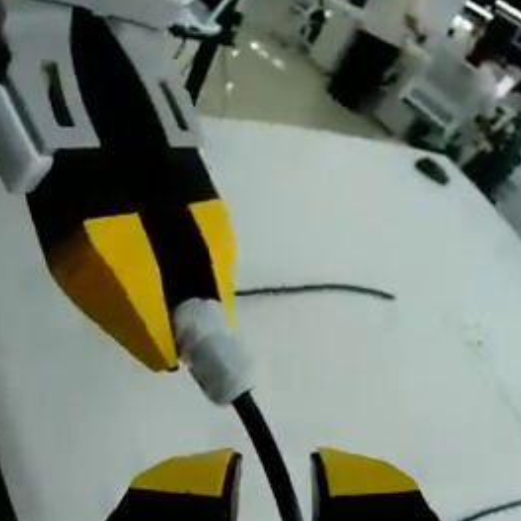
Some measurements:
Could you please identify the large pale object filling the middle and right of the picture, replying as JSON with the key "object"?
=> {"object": "white table"}
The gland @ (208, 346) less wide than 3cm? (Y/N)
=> Y
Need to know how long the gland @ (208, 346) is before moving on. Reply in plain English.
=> The actual length of the gland @ (208, 346) is close to 3.2cm.
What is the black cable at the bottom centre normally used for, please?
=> Carrying electrical power or signals
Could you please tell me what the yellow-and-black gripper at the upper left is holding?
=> It is holding a white cylindrical fitting.
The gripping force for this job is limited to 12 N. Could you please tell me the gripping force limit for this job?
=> 12 N
